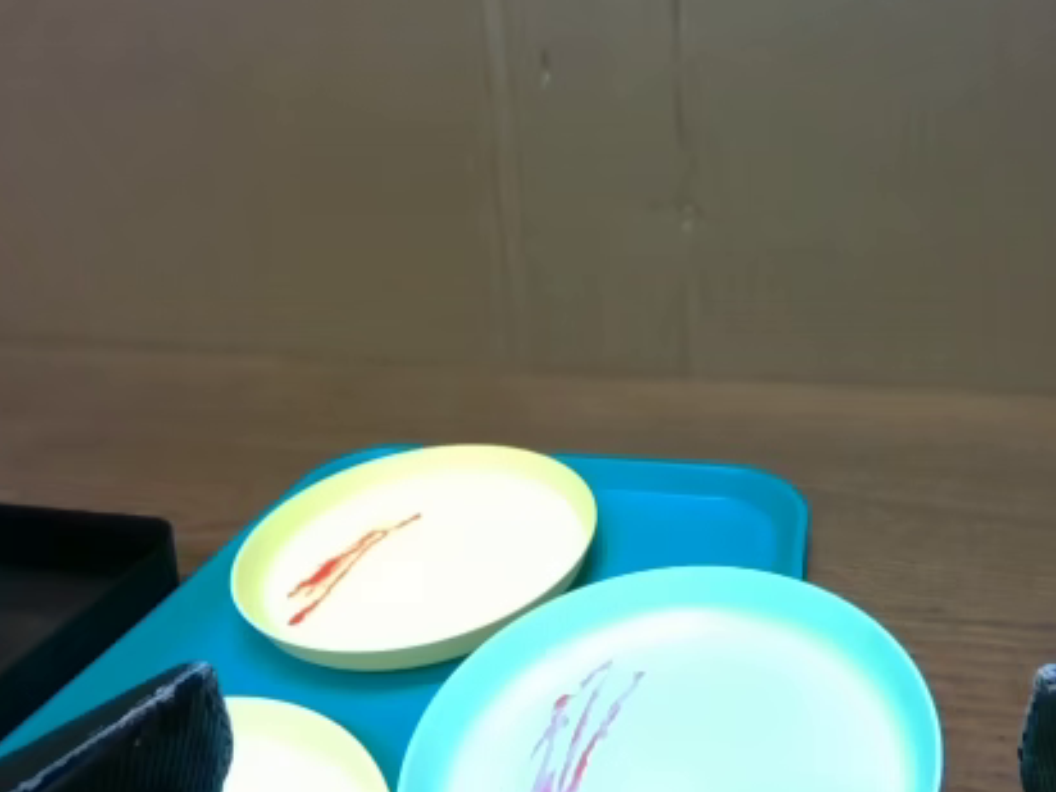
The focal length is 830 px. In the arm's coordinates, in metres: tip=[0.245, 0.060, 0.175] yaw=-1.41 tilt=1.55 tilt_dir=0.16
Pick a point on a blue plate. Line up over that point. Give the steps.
Blue plate: pixel (688, 726)
Spot straight below the gripper: below the image
Error right in the image ≈ 0.013 m
Error up in the image ≈ 0.169 m
Image right, in the arm's axes = (cos(yaw), sin(yaw)) = (cos(-1.41), sin(-1.41)) = (0.160, -0.987)
Image up, in the arm's axes = (-sin(yaw), cos(yaw)) = (0.987, 0.160)
Move = error right × image right + error up × image up = 0.013 × (0.160, -0.987) + 0.169 × (0.987, 0.160) = (0.169, 0.014) m
New position = tip + move = (0.245, 0.060) + (0.169, 0.014) = (0.414, 0.074) m
Length of the move = √(0.169² + 0.014²) = 0.170 m
Already lined up (within 0.02 m)? 0.170 ≥ 0.02, so no
